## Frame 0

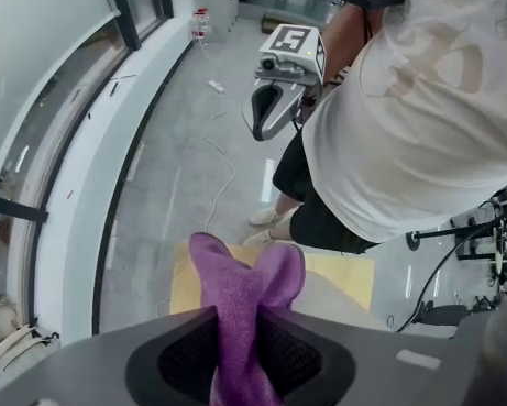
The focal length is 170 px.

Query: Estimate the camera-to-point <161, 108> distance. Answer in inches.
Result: 52.3
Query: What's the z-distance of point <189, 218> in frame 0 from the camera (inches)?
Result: 43.4
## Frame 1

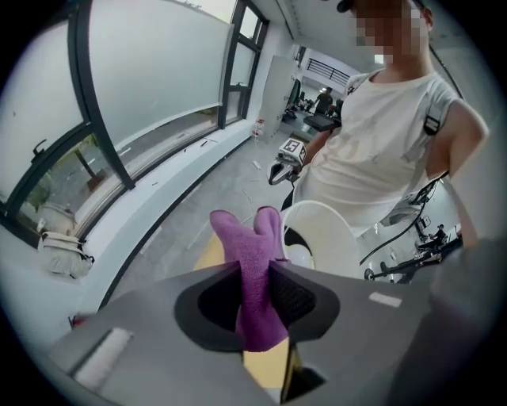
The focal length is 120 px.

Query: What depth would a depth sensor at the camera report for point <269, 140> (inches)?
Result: 103.9
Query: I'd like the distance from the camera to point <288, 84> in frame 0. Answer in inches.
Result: 9.2
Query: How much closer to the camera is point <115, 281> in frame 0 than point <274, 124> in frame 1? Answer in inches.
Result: 62.2
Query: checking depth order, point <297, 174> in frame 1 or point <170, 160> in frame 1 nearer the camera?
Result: point <297, 174> in frame 1
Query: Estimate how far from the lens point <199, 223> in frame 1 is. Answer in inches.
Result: 48.2
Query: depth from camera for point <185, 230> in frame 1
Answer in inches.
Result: 44.9
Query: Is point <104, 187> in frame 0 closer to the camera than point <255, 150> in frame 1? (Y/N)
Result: Y
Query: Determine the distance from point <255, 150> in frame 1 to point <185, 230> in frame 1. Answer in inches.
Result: 77.7
